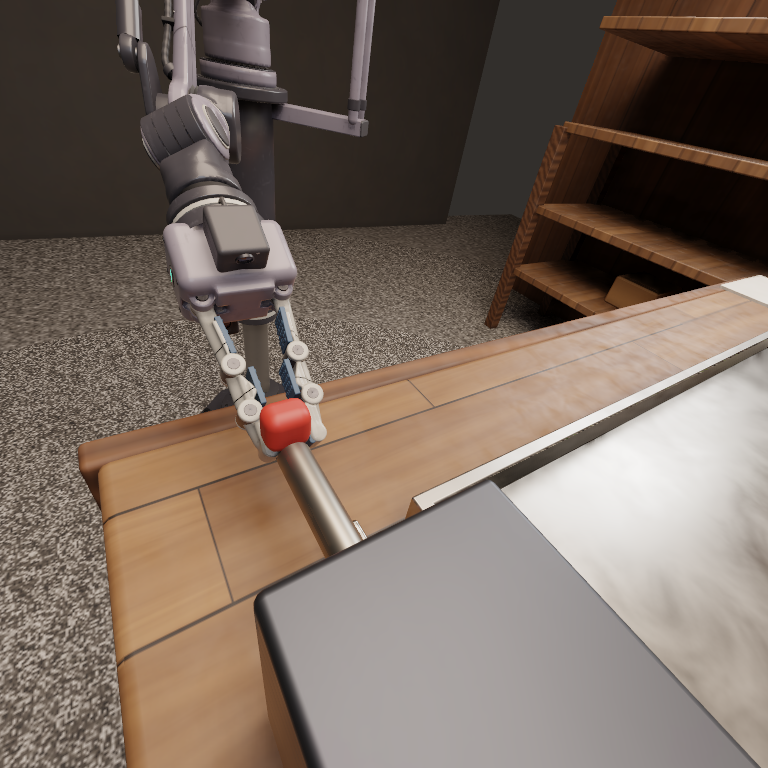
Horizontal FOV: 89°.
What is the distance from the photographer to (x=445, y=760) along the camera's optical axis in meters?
0.091

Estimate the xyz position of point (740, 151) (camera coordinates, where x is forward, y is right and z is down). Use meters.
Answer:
(1.491, 1.368, -0.892)

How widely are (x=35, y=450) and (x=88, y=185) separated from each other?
65.70 inches

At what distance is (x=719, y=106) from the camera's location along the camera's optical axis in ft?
4.957

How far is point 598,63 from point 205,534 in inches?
98.60

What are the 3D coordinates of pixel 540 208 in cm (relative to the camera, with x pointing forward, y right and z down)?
(166.6, 67.1, -75.2)

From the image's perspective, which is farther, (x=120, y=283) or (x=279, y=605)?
(x=120, y=283)

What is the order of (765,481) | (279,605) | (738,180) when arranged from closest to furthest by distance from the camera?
1. (279,605)
2. (765,481)
3. (738,180)

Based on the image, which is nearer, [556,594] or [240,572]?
[556,594]

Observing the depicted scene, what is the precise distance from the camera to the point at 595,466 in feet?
1.145

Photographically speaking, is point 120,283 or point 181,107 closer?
point 181,107

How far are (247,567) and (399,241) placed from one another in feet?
9.607

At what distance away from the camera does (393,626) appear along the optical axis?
11.1cm

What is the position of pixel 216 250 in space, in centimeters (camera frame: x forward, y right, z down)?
(23.2, -10.0, -8.0)

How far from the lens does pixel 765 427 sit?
1.440 ft

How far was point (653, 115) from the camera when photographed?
169.1cm

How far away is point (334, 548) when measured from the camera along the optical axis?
181mm

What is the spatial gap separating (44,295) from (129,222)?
2.588 ft

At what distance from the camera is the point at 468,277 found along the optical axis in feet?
8.404

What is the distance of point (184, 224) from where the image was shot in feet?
0.820

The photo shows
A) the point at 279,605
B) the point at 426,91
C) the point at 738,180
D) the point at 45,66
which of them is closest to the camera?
the point at 279,605

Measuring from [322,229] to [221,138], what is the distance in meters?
2.758

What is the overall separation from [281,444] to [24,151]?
258.5 cm
